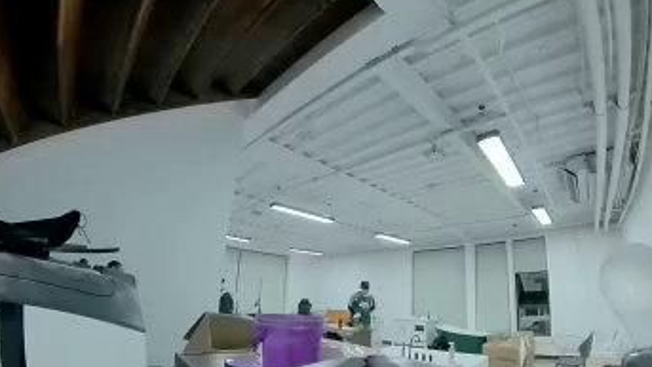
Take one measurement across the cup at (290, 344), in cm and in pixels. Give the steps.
Actual size ≈ 14.0 cm
Opposite edges: (257, 344), (322, 344)
Size in the image = 322 - 257 = 65 px
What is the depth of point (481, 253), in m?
5.526
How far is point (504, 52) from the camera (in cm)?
163.9
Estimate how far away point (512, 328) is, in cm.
496.8
